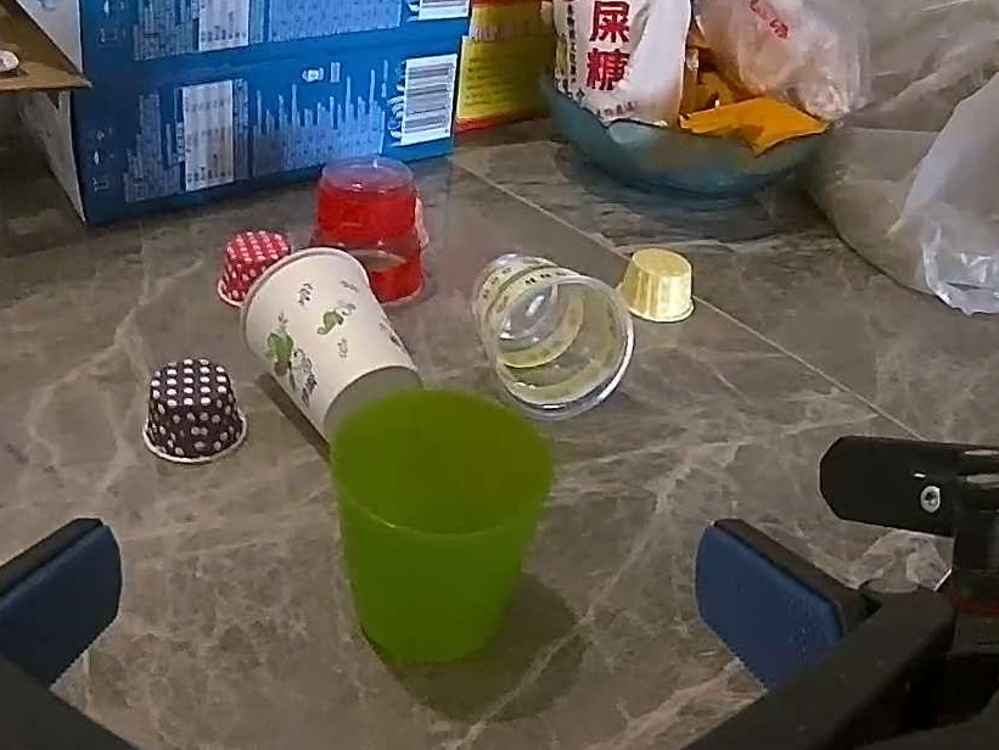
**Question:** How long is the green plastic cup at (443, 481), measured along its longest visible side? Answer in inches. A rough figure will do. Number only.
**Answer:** 4

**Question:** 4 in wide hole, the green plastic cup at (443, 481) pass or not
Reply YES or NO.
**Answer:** YES.

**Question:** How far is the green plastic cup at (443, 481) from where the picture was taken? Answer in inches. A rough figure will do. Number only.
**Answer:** 13

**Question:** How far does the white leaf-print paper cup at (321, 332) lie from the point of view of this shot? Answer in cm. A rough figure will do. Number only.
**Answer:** 41

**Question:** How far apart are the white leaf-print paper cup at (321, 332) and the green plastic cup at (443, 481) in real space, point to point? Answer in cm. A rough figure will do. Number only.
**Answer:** 11

